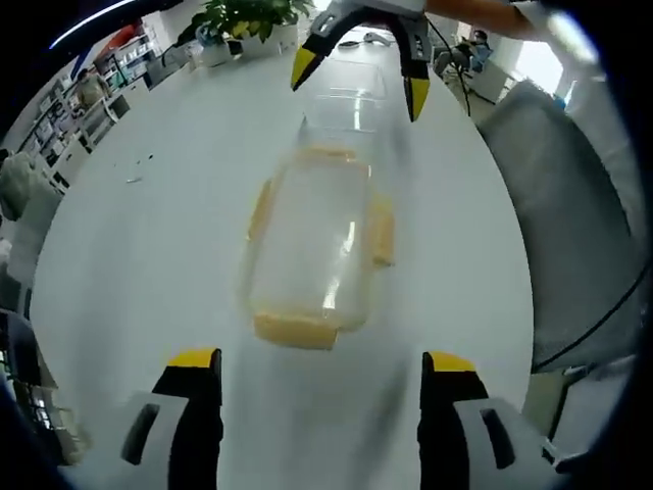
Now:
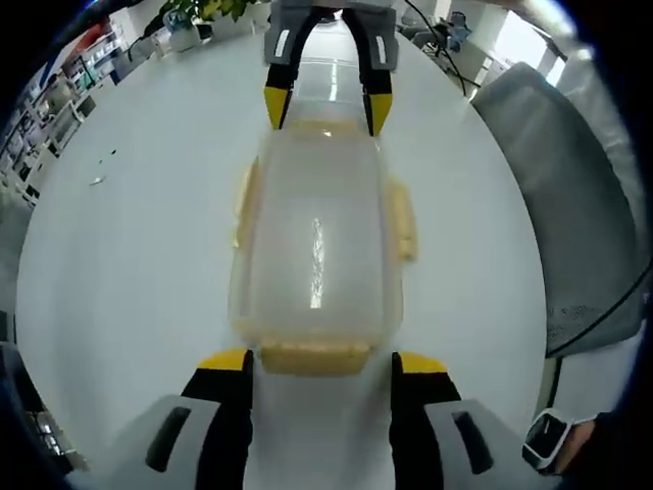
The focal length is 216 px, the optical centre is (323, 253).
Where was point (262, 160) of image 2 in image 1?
[277, 179]
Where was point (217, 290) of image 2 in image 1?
[231, 273]
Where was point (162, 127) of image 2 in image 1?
[197, 140]
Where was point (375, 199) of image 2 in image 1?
[361, 215]
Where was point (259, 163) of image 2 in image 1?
[274, 181]
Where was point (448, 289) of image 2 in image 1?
[417, 292]
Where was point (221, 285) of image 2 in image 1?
[235, 269]
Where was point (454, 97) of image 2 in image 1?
[458, 123]
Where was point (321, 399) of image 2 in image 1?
[296, 367]
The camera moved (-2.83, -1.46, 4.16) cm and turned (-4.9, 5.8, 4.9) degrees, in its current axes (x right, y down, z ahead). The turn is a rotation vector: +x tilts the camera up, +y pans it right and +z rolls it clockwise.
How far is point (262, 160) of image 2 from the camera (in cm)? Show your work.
Same point in image 1: (277, 179)
Lens distortion: too large to triangulate
Depth ≈ 16.7 cm
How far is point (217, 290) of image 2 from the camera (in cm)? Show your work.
Same point in image 1: (231, 273)
Lens distortion: too large to triangulate
Depth ≈ 13.5 cm
